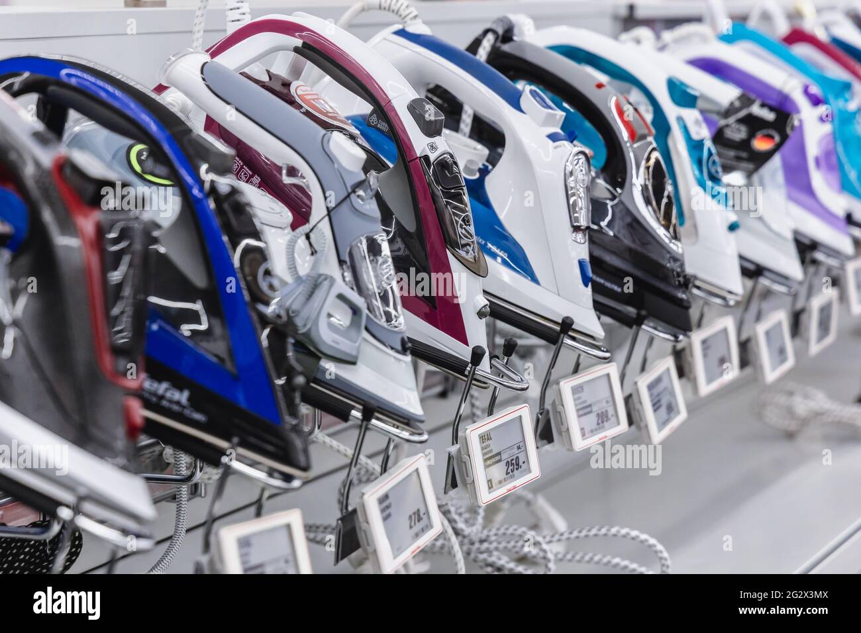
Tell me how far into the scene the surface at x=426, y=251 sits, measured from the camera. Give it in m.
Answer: 0.859
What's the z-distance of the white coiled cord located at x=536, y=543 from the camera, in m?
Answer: 1.138
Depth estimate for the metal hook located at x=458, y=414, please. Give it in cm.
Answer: 88.8
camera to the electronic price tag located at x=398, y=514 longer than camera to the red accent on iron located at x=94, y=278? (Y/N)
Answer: Y
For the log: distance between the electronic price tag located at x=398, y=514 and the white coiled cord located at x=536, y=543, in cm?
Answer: 33.0
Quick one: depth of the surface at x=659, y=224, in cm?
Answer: 98.9
